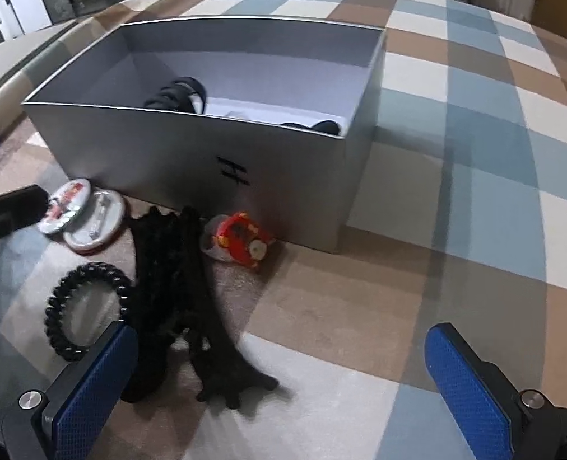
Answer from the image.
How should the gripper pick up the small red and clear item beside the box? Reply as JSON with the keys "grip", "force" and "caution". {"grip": "close the fingers on either side of it", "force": "light", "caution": "avoid bumping the box or catching the black item next to it"}
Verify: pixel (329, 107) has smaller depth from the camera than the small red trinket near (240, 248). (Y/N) N
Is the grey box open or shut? The grey box is open at the top.
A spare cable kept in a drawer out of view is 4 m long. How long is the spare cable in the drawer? 4 m
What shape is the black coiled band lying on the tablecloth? A round ring
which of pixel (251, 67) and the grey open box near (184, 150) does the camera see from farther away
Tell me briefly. It's pixel (251, 67).
